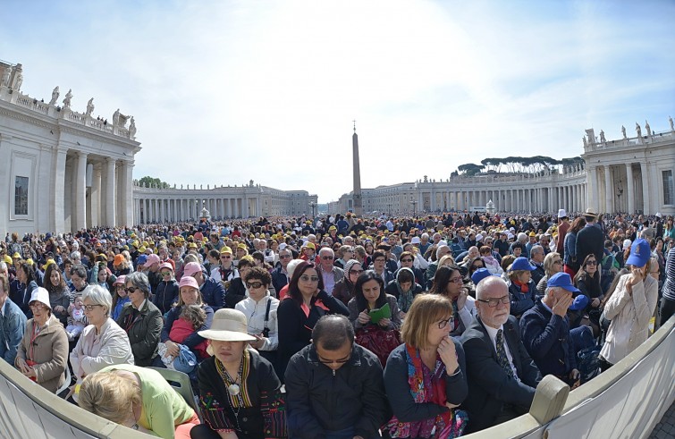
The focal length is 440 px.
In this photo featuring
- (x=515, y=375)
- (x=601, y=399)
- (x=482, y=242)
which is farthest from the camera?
(x=482, y=242)

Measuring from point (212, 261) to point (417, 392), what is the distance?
7.83 meters

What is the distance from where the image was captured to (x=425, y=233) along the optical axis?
1419 centimetres

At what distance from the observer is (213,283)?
22.2ft

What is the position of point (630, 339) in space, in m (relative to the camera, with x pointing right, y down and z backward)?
(3.08, 1.26, -4.60)

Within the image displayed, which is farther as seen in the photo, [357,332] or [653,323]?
[653,323]

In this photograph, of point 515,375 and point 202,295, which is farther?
point 202,295

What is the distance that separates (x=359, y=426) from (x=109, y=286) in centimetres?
788

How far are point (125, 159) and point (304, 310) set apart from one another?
36.8 meters

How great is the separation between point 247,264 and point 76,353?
139 inches

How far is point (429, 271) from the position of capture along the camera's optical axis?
29.1 feet

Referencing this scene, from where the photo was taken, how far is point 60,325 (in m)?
4.88

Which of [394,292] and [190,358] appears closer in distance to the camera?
[190,358]

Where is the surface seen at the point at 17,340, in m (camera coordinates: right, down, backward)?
(-3.90, 1.47, -5.33)

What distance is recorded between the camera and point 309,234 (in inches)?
643

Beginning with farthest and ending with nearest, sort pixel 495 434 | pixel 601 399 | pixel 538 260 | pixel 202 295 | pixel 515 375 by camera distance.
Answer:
pixel 538 260 > pixel 202 295 > pixel 515 375 > pixel 601 399 > pixel 495 434

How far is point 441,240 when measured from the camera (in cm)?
1375

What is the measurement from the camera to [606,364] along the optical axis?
4.89 metres

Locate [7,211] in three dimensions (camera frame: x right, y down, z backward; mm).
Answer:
(-19099, -466, -25328)

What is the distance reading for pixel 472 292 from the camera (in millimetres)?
6758

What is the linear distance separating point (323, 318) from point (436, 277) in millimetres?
2482

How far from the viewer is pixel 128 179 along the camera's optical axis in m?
37.8

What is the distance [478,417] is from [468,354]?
0.47 m
